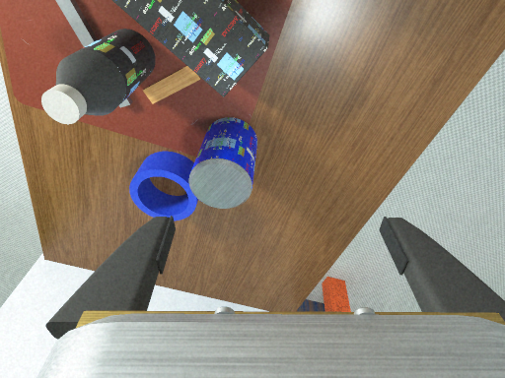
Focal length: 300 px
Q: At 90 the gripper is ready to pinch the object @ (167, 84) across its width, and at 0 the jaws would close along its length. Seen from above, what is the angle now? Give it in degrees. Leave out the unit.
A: 27
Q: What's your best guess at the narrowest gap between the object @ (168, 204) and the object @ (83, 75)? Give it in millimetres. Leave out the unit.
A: 108
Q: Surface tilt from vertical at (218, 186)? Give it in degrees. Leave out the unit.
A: 90
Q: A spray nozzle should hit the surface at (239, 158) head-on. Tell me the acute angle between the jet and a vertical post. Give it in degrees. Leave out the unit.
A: 89
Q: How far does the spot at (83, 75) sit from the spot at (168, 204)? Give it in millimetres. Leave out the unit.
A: 262
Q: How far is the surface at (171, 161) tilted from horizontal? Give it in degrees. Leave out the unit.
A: 90
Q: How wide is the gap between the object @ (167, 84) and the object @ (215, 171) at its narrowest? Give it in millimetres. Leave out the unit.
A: 56
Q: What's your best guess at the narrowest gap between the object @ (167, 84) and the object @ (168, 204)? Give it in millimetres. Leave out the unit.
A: 76
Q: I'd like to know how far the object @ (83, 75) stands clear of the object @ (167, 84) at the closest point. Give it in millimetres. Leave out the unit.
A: 11
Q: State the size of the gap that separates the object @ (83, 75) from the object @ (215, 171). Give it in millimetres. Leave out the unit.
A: 97
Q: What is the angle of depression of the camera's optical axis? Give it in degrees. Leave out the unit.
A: 51
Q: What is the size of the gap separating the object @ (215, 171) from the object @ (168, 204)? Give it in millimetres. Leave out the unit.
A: 37
